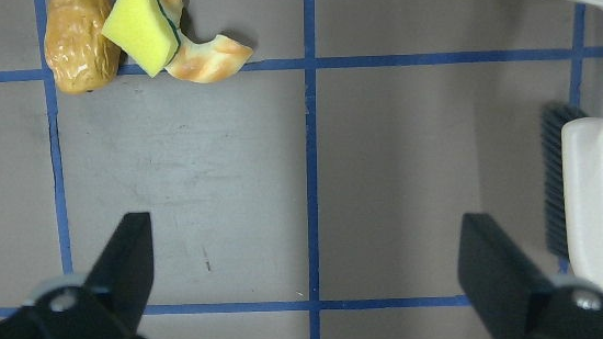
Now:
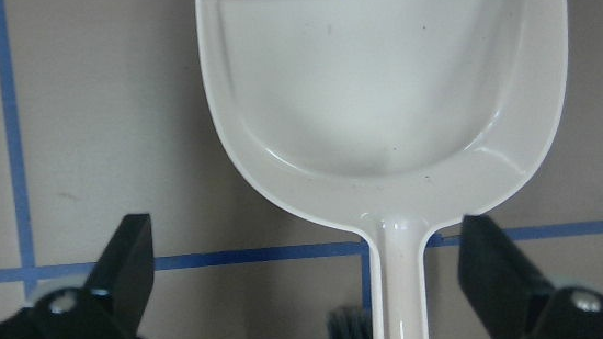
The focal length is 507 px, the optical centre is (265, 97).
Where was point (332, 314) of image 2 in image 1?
[545, 107]
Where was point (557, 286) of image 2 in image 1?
on the gripper
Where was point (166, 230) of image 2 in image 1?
[418, 32]
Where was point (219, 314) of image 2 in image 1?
[455, 102]
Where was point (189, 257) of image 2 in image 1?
[434, 55]
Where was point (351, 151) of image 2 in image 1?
out of view
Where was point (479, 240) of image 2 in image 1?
on the gripper
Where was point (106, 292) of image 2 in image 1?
on the gripper
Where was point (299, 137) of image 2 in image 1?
out of view
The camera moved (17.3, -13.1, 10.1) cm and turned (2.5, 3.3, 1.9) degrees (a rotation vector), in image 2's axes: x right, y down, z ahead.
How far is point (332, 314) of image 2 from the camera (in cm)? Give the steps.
Match in image 1: (545, 107)
Lens distortion: small
Corrected for the turn = (545, 107) rotated by (-2.5, -3.3, -1.9) degrees = (509, 120)
Parallax in y = 120 - 314 = -194 px
Pixels from centre = 120 - 97 = 23 px
Depth = (focal length × move down - pixels from centre × move ahead) / parallax = (507 × (-13.1) - 23 × 10.1) / (-194) = (-6641.7 - 232.3) / (-194) = -6874 / (-194) = 35.4 cm
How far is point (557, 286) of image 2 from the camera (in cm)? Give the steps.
Match in image 1: it moves with the camera, so can't triangulate
Depth by eye ≈ 10.1 cm
